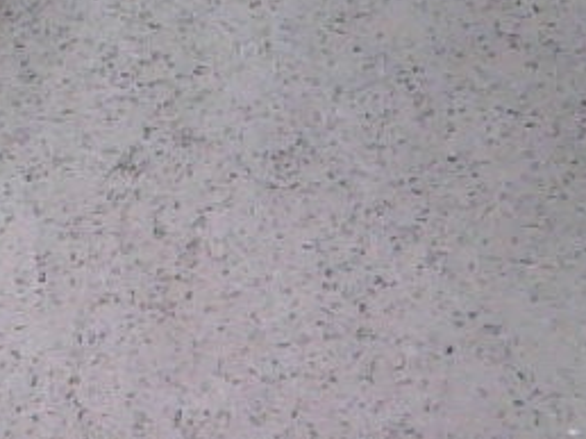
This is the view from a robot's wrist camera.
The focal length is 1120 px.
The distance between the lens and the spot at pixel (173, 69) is 37.9 cm.
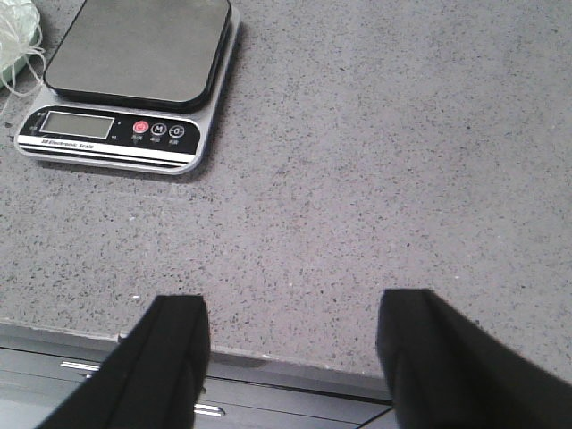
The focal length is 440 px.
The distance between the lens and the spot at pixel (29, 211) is 33.6 cm.
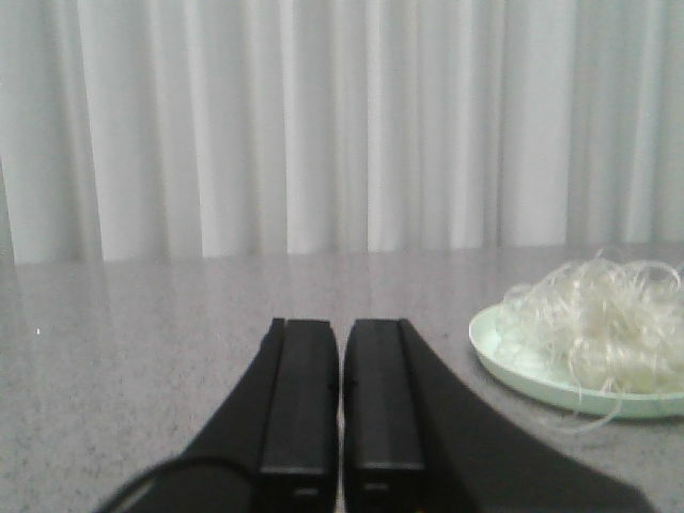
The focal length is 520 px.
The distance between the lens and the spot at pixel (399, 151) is 79.7 cm.
